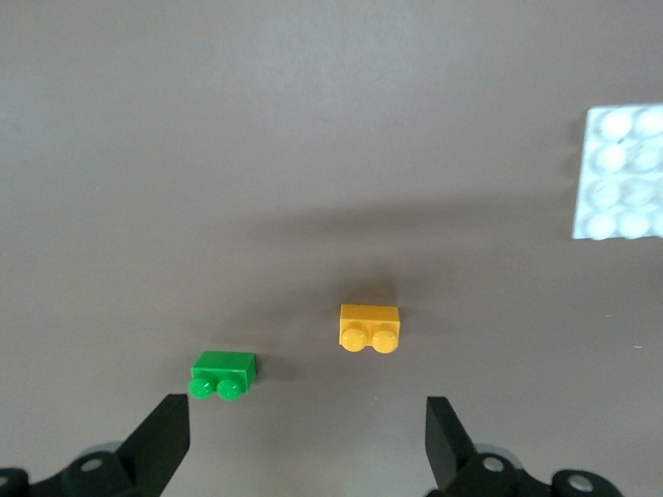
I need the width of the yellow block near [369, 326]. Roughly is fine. 63 millimeters
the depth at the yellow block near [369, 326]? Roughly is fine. 418 millimeters
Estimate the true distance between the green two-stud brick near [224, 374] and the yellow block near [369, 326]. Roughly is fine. 169 millimeters
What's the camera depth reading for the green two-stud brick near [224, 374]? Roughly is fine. 441 millimeters
